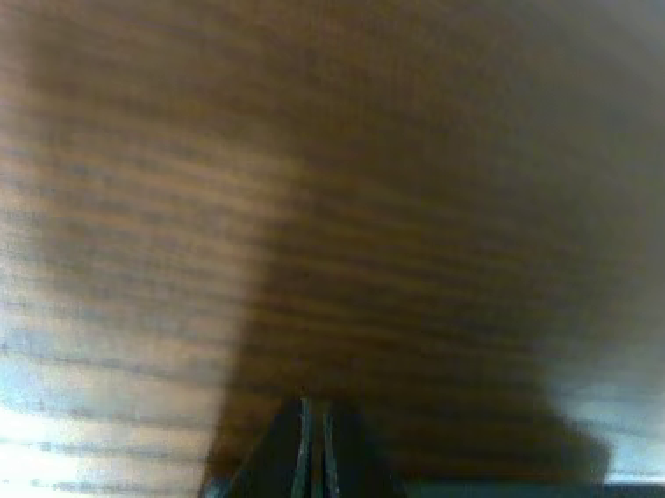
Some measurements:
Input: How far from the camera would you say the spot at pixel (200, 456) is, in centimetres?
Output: It's 15.6 cm away.
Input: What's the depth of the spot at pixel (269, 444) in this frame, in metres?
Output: Roughly 0.075 m.
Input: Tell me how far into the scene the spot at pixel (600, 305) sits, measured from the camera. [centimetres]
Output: Approximately 22.1 cm.
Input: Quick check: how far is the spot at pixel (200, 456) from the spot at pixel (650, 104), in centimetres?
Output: Looks like 19.2 cm.
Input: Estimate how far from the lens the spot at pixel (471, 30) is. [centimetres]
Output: About 16.2 cm.
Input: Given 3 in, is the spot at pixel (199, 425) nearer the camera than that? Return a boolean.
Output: false
